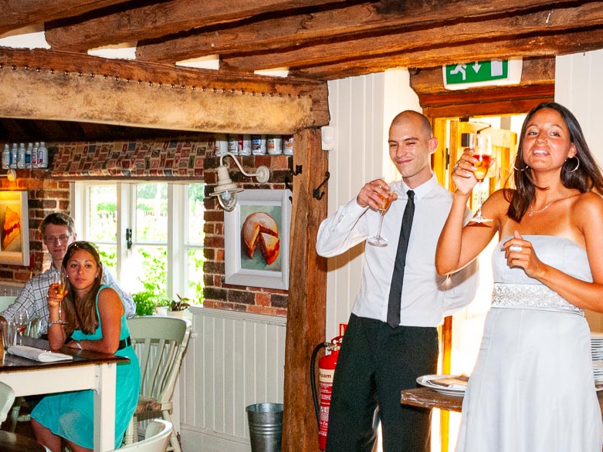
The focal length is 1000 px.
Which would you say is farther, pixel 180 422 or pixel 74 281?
pixel 180 422

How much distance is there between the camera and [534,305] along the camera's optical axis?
121 inches

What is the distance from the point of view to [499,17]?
4.27 m

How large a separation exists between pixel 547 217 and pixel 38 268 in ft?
18.6

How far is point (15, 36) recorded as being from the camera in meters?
4.82

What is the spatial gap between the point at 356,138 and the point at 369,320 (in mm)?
1679

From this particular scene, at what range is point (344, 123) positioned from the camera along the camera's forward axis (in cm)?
577

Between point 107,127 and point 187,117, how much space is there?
2.26 meters

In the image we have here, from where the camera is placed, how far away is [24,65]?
4732mm

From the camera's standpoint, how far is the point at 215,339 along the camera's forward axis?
6.51 metres

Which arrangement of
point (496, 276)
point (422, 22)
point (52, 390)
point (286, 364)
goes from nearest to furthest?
1. point (496, 276)
2. point (422, 22)
3. point (52, 390)
4. point (286, 364)

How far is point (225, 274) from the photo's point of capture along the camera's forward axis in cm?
647

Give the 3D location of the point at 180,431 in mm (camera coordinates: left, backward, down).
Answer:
(831, -6792, 1411)

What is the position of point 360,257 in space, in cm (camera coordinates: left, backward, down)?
(-33, -560, 18)

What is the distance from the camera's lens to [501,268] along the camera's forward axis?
3.15 m

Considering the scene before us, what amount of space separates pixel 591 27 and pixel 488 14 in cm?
53

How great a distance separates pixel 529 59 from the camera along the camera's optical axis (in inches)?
192

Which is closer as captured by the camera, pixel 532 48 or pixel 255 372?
pixel 532 48

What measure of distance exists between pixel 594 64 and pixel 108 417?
2901 millimetres

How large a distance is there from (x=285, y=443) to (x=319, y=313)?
0.80 metres

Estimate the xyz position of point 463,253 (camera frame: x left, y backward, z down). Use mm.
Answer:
(-557, -3408, 94)

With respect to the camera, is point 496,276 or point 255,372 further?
point 255,372

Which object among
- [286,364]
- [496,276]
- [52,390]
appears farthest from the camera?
[286,364]
